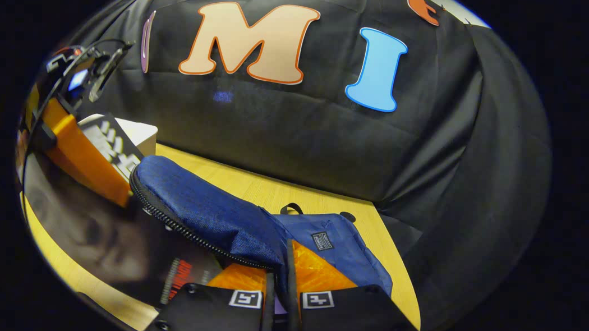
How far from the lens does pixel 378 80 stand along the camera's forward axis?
0.417 m

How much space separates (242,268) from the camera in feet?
0.285

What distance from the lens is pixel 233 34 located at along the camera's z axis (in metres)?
0.350

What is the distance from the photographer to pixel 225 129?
1.706 ft

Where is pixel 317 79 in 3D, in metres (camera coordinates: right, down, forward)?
(0.066, -0.263, 0.430)

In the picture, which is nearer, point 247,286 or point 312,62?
point 247,286

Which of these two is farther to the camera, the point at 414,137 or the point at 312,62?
the point at 414,137

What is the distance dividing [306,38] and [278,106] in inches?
9.48

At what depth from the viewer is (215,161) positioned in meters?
0.581

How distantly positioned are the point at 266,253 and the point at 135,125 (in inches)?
15.70

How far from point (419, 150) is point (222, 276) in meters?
0.638

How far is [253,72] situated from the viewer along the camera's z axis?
42.4 cm

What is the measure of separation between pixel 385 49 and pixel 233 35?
437 millimetres

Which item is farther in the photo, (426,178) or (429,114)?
(426,178)

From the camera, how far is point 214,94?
0.463 m

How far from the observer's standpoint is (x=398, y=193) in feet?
1.897

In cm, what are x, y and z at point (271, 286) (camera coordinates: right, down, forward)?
(-1.1, 7.2, 7.3)
